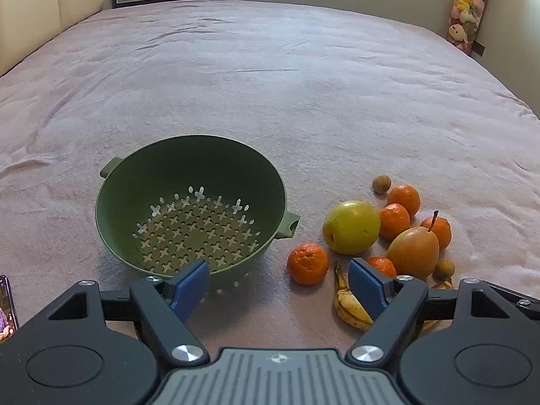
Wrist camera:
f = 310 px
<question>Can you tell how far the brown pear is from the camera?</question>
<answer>307 millimeters</answer>
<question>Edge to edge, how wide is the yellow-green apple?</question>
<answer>66 millimeters</answer>
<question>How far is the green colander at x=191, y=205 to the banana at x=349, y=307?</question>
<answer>229 millimeters</answer>
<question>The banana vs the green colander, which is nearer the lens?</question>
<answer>the banana</answer>
